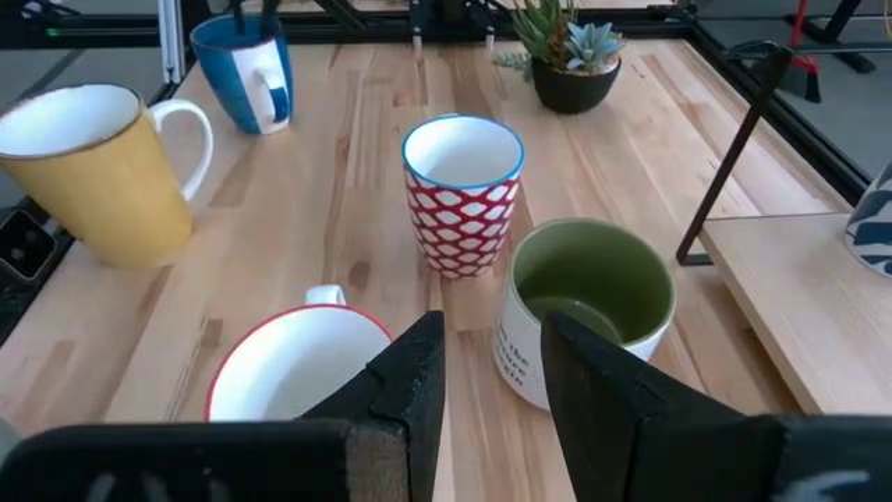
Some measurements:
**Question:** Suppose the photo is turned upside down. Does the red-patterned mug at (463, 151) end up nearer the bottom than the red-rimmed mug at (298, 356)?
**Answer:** yes

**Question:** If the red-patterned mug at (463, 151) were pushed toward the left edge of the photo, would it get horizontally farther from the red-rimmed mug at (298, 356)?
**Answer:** no

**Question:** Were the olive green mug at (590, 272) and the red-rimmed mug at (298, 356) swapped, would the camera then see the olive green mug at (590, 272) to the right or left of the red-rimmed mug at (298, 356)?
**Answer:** left

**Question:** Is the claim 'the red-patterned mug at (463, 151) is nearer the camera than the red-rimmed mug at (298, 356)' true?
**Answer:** no

